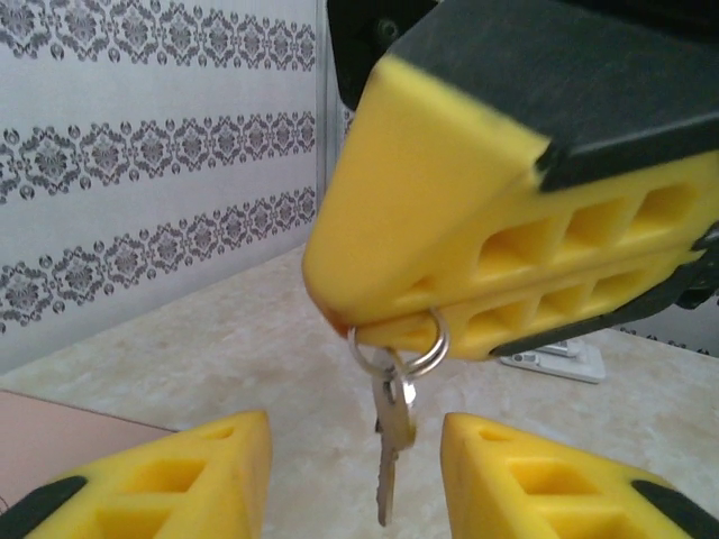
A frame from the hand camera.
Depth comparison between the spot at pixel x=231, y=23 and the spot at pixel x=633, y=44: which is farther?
the spot at pixel x=231, y=23
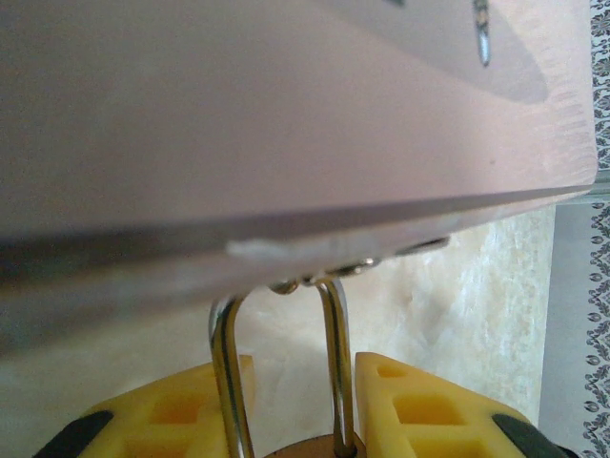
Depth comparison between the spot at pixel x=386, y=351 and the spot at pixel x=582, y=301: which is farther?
the spot at pixel x=582, y=301
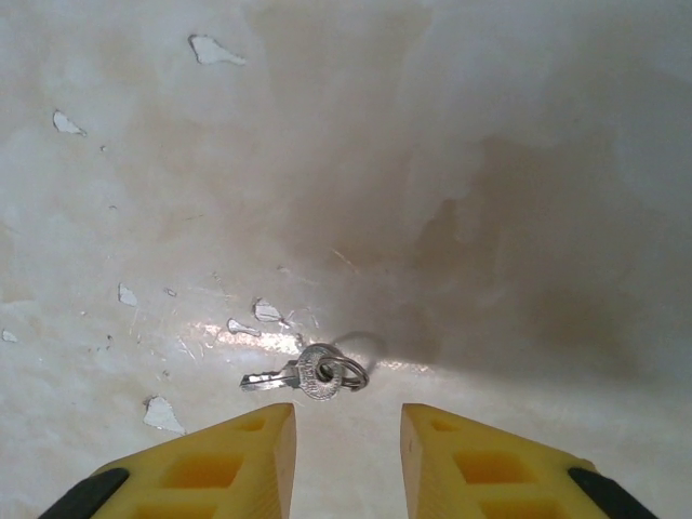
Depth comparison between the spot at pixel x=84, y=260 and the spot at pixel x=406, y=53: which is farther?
the spot at pixel x=84, y=260
